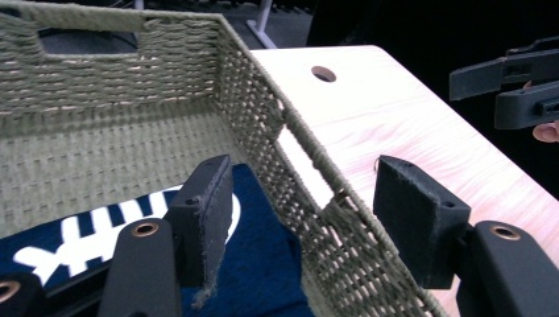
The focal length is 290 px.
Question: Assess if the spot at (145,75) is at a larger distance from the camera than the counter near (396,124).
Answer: no

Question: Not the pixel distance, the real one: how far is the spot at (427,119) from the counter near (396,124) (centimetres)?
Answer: approx 9.2 centimetres

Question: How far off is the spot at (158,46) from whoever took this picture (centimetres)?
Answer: Looks like 30.4 centimetres.

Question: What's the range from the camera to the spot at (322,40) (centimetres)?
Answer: Approximately 167.1 centimetres.

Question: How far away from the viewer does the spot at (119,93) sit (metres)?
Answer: About 0.326 metres.

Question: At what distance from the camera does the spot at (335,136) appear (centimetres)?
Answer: 42.3 centimetres.

